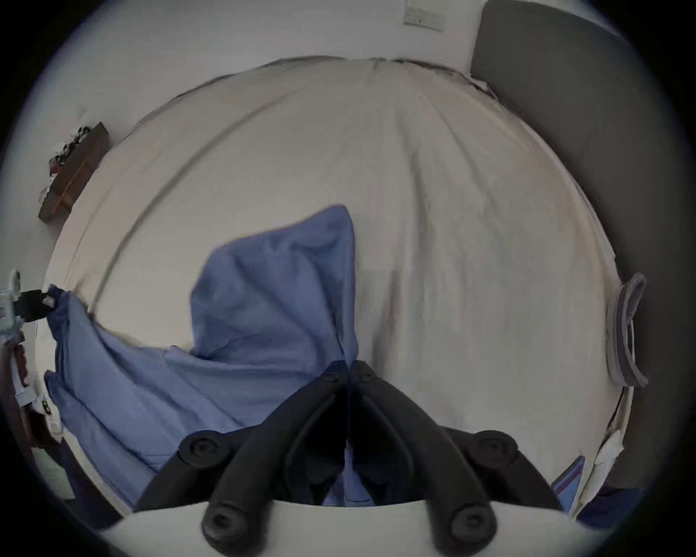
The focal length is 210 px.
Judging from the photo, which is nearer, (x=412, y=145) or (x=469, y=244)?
(x=469, y=244)

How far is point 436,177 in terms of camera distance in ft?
0.663

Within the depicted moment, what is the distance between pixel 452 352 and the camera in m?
0.135

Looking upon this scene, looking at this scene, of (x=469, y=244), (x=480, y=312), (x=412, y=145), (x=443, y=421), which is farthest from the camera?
(x=412, y=145)

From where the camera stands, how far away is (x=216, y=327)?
13.6cm

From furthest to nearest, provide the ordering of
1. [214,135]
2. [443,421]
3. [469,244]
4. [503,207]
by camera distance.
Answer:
[214,135] → [503,207] → [469,244] → [443,421]

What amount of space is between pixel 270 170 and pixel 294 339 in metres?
0.188

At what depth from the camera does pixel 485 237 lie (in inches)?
6.81

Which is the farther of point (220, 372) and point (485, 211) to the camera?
point (485, 211)

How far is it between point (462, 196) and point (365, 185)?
109mm

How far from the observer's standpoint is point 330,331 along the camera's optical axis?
0.136 m

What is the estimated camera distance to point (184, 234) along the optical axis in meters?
0.176

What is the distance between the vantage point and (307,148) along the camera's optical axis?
22.1 centimetres

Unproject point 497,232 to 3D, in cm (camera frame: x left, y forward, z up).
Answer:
(-15.6, 17.6, 4.9)

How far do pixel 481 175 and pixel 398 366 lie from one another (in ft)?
0.823

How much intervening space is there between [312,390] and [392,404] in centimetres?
3.4

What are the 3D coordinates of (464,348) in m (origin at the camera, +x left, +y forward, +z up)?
(-0.089, 0.136, -0.053)

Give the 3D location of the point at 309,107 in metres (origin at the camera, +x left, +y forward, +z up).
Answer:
(0.067, 0.275, 0.301)

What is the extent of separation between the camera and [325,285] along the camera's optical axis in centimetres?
14.9

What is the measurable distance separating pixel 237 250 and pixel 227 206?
74 millimetres

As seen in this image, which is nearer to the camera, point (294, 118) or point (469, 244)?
point (469, 244)

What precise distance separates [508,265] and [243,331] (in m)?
0.241

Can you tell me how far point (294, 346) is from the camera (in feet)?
0.441
